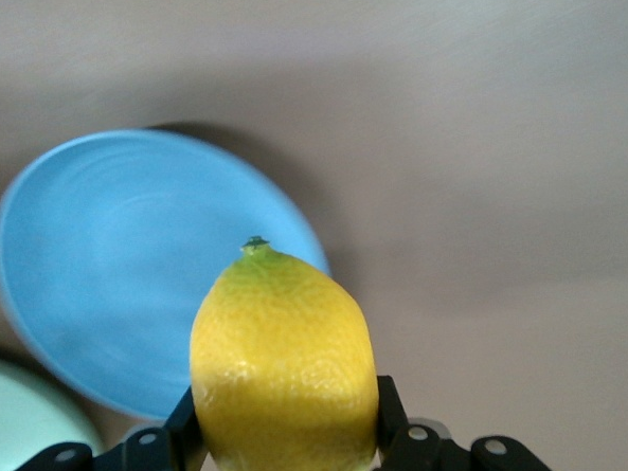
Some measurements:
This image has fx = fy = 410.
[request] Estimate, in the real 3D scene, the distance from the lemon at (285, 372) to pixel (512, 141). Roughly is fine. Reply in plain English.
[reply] The direct distance between the lemon at (285, 372) and pixel (512, 141) works out to 175 mm.
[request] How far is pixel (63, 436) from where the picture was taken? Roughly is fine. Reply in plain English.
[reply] The camera sees pixel (63, 436) at a depth of 315 mm.
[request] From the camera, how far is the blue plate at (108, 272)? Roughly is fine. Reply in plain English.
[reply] The range from the camera to the blue plate at (108, 272) is 264 mm.
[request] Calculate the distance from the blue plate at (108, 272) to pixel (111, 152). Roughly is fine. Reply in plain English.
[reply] The blue plate at (108, 272) and pixel (111, 152) sit about 81 mm from each other.
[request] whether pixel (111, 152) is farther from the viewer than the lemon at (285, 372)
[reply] yep
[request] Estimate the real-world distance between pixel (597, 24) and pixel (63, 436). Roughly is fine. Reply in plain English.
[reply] As the crow flies, pixel (597, 24) to pixel (63, 436) is 435 mm.
